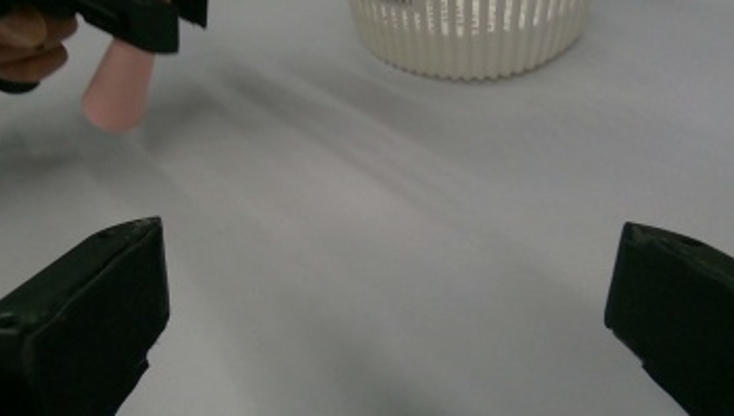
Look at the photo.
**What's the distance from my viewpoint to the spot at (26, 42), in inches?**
7.2 in

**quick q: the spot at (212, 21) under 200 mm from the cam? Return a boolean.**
False

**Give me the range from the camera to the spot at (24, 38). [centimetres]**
18.1 cm

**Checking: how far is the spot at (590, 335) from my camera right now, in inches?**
6.5 in

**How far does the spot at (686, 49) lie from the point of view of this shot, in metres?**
0.254 m

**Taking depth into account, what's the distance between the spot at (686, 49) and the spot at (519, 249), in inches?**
6.5 in

